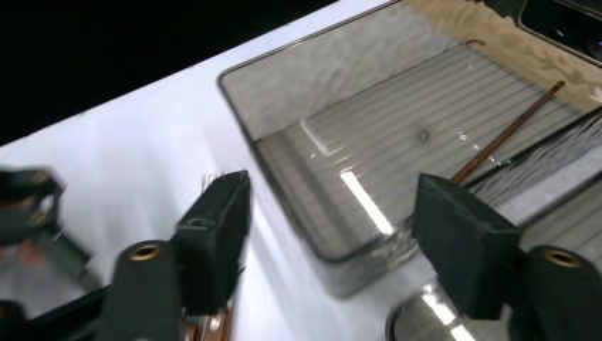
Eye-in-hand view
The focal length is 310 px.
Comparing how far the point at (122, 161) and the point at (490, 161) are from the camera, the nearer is the point at (490, 161).
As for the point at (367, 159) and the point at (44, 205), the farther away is the point at (367, 159).
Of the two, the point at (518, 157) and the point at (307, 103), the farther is the point at (307, 103).
